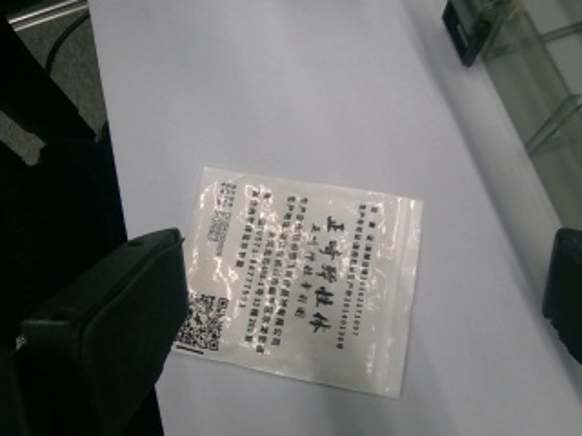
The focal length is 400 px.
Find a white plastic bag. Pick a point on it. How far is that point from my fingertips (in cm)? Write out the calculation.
Where the fingertips would meet: pixel (359, 241), depth ~ 11.2 cm
White plastic bag: pixel (301, 249), depth ~ 16.0 cm
Ahead = object depth - fingertip depth = 16.0 - 11.2 = 4.8 cm
Right of the fingertips ~ -2.0 cm
Down from the fingertips ~ 0.6 cm
Total distance = sqrt(ahead**2 + right**2 + down**2) = sqrt(4.8**2 + (-2.0)**2 + 0.6**2) = 5.2 cm
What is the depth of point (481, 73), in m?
0.177
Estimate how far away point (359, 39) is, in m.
0.186
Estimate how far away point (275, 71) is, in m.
0.185
